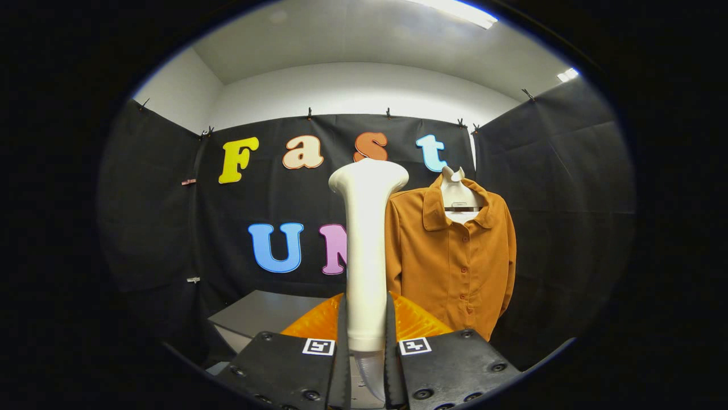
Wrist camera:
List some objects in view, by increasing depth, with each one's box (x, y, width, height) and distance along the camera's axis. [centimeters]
- brown button-up shirt: [385, 174, 131, 167], 43.8 cm
- white mannequin torso: [441, 166, 43, 58], 48.8 cm
- yellow letter F: [218, 137, 41, 47], 87.3 cm
- blue letter U: [248, 223, 56, 50], 88.8 cm
- purple letter N: [319, 224, 28, 51], 96.7 cm

